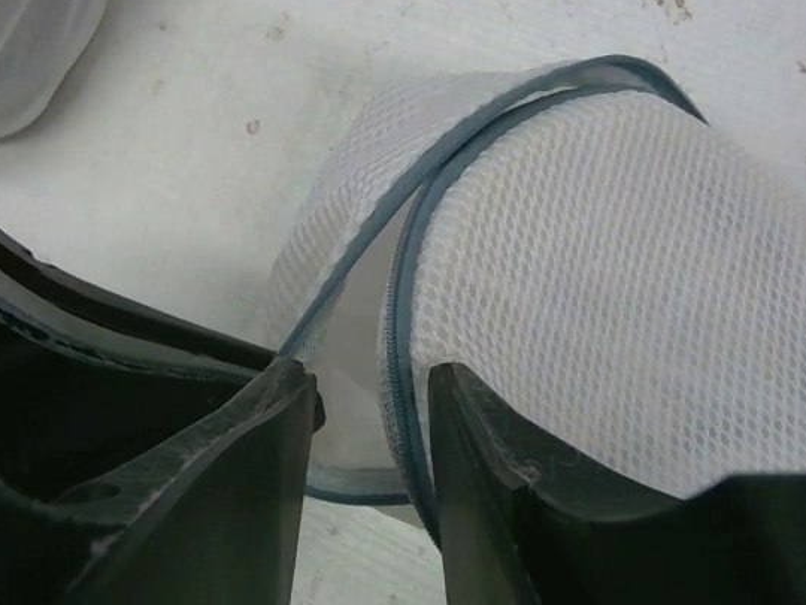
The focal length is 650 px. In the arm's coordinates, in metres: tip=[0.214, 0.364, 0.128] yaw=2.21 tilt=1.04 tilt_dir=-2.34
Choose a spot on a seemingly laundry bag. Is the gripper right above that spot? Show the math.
Seemingly laundry bag: pixel (547, 238)
Where the gripper would land: (449, 380)
Gap right in the image ≈ 0.041 m
Gap up in the image ≈ 0.030 m
Image right, in the arm's axes = (cos(yaw), sin(yaw)) = (cos(2.21), sin(2.21)) = (-0.597, 0.803)
Image up, in the arm's axes = (-sin(yaw), cos(yaw)) = (-0.803, -0.597)
Move = gap right × image right + gap up × image up = 0.041 × (-0.597, 0.803) + 0.030 × (-0.803, -0.597) = (-0.049, 0.015) m
New position = tip + move = (0.214, 0.364) + (-0.049, 0.015) = (0.165, 0.379) m
Length of the move = √((-0.049)² + 0.015²) = 0.051 m
Lined up (within 0.02 m)? 0.051 ≥ 0.02, so no
